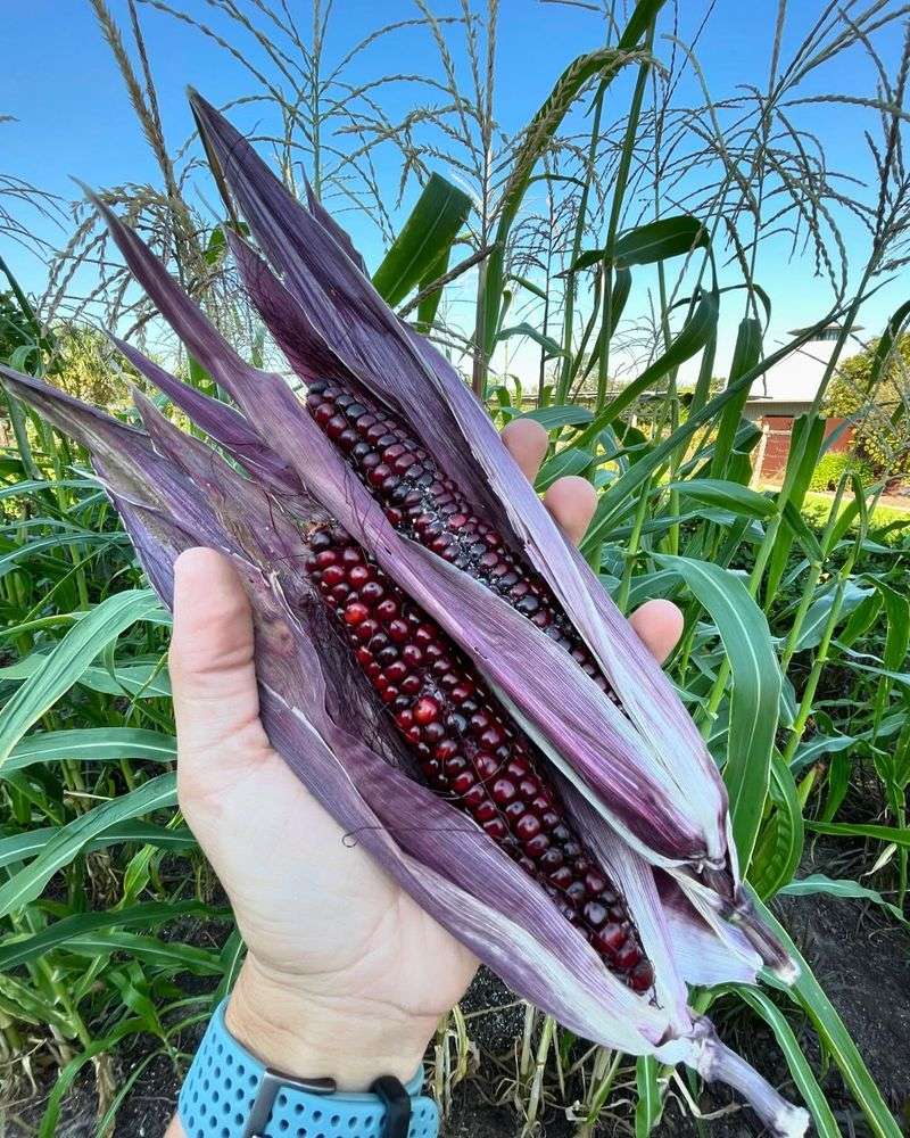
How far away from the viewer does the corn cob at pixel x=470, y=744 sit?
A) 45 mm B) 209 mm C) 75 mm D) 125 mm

B) 209 mm

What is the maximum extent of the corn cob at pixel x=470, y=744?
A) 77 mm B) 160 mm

B) 160 mm

